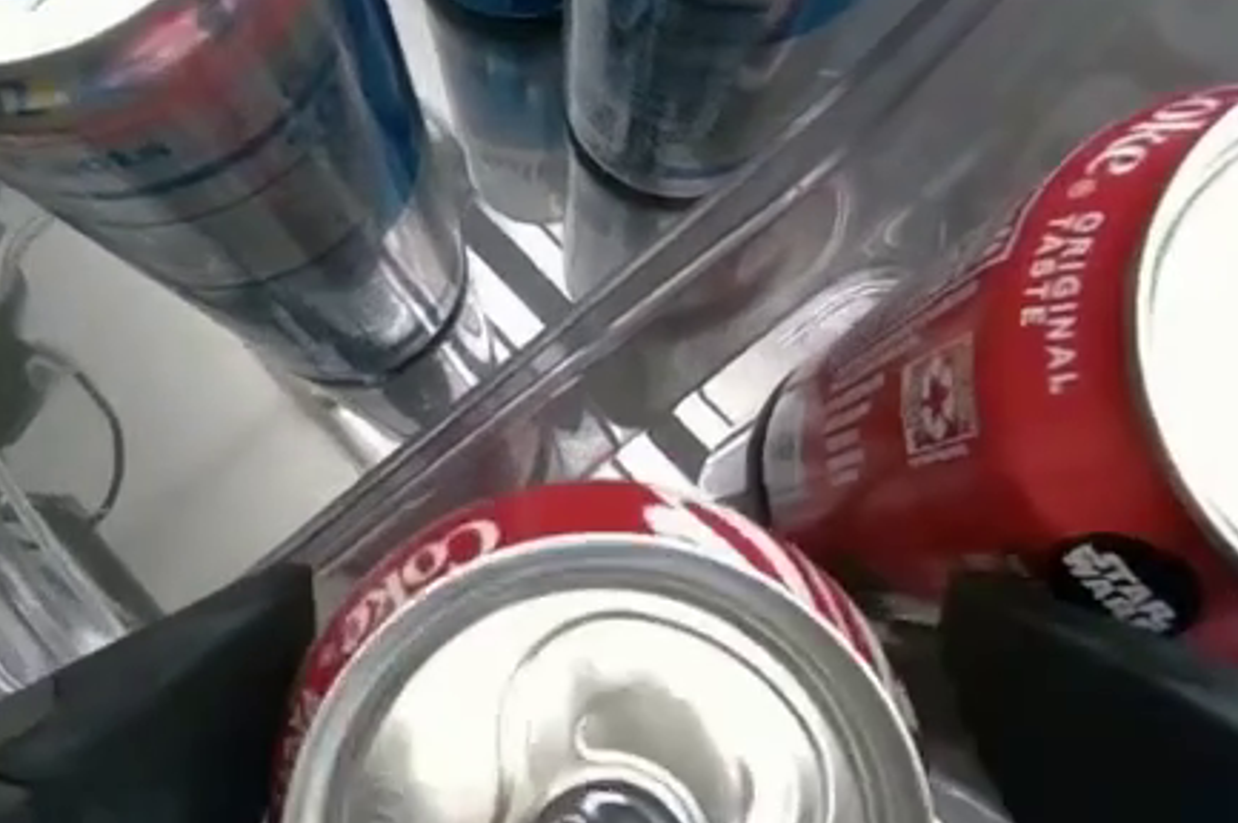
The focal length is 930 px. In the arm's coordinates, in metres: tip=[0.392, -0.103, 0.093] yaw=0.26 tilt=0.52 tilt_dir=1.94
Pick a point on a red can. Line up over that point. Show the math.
Red can: pixel (584, 744)
Where the gripper would land: (628, 593)
Offset right in the picture ≈ -0.005 m
Offset up in the picture ≈ -0.012 m
Picture right, in the arm's axes = (cos(yaw), sin(yaw)) = (cos(0.26), sin(0.26)) = (0.966, 0.257)
Picture up, in the arm's axes = (-sin(yaw), cos(yaw)) = (-0.257, 0.966)
Move = offset right × picture right + offset up × picture up = -0.005 × (0.966, 0.257) + (-0.012) × (-0.257, 0.966) = (-0.002, -0.013) m
Goal = tip + move = (0.392, -0.103) + (-0.002, -0.013) = (0.390, -0.116) m
Length of the move = √((-0.002)² + (-0.013)²) = 0.013 m
Lined up already (within 0.02 m)? 0.013 < 0.02, so yes
